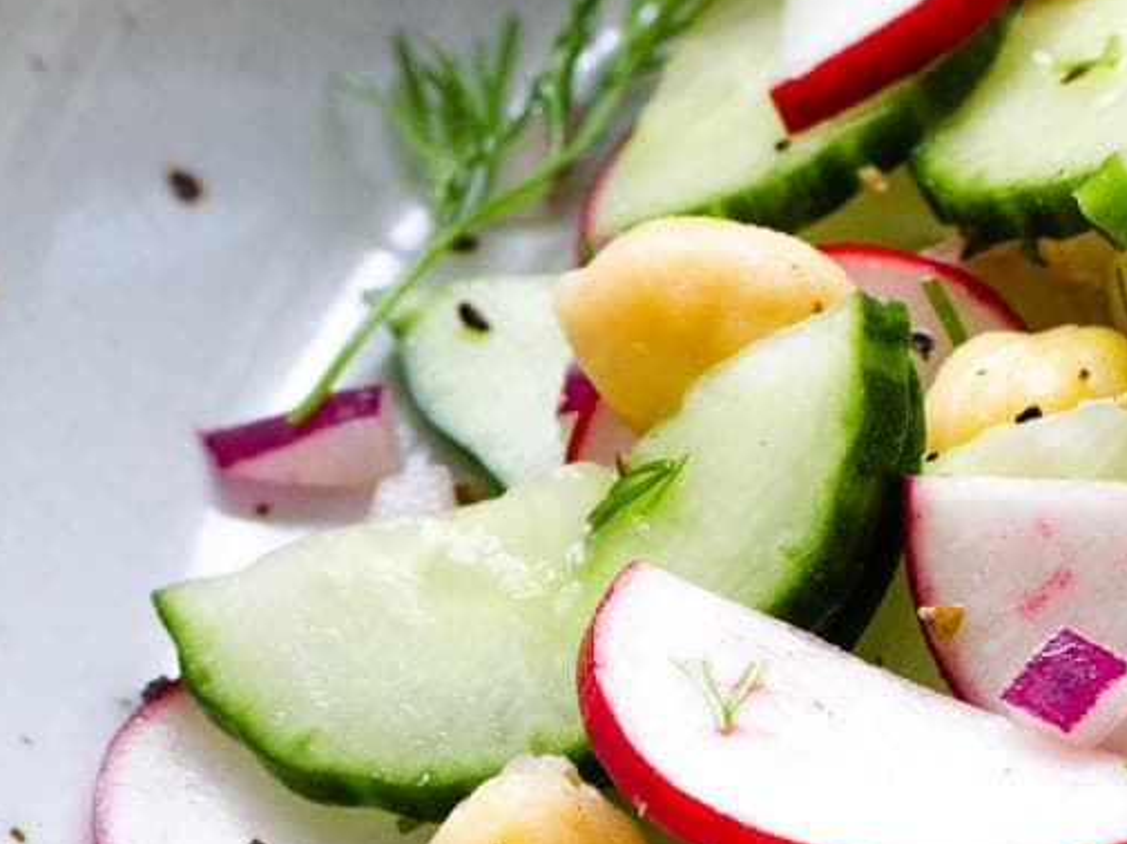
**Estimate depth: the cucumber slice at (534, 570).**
roughly 0.233m

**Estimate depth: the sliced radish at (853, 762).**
roughly 0.215m

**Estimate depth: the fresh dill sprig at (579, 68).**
roughly 0.271m

